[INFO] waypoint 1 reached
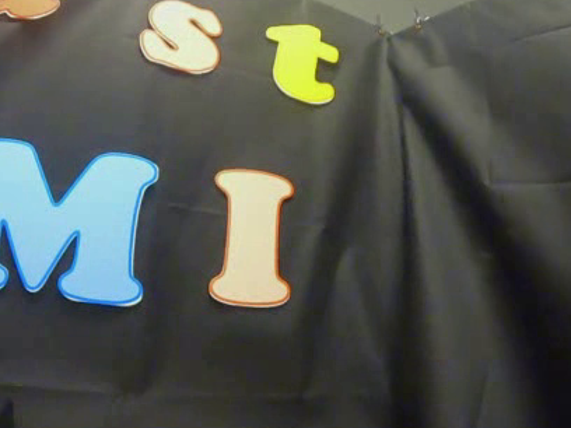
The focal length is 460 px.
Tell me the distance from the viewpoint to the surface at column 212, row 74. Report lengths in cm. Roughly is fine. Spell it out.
Eighty-eight centimetres.
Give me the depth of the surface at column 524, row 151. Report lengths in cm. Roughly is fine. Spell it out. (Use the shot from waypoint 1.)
Seventy-nine centimetres.
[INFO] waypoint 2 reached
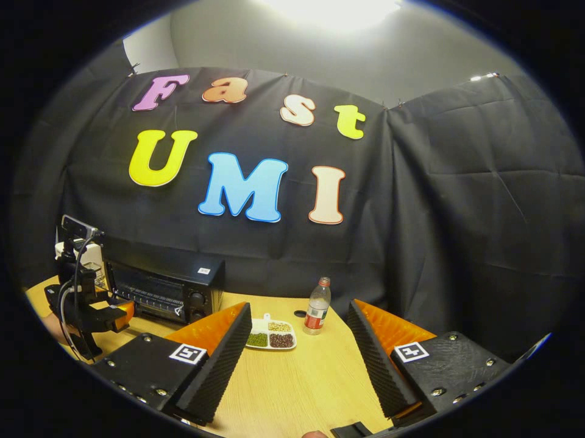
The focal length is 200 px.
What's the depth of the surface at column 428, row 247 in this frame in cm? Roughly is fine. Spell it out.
Sixty-five centimetres.
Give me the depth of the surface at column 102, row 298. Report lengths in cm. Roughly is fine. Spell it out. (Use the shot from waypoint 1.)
Sixty-five centimetres.
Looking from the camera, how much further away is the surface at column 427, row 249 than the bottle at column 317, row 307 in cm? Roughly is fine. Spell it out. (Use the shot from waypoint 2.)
Twenty centimetres.
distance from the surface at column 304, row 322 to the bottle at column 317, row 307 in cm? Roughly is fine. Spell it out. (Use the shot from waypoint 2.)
Eight centimetres.
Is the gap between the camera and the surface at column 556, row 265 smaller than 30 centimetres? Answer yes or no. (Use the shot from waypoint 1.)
No.
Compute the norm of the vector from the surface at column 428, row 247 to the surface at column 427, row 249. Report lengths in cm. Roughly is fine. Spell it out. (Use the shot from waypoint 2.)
One centimetre.
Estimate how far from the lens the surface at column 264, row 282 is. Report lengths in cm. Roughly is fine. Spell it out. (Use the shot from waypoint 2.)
Seventy-three centimetres.
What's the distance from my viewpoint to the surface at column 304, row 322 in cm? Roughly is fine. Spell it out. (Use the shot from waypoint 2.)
Forty-seven centimetres.
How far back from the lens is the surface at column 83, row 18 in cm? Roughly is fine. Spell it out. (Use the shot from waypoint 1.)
Seventy-seven centimetres.
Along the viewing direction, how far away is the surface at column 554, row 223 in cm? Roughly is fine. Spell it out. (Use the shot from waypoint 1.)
Seventy centimetres.
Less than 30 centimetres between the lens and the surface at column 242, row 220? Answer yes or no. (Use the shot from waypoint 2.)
No.
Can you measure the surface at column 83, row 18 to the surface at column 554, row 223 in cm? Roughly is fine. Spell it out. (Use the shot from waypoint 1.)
Ninety-eight centimetres.
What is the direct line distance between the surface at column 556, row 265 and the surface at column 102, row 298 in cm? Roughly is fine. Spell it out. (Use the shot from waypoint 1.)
Seventy-six centimetres.
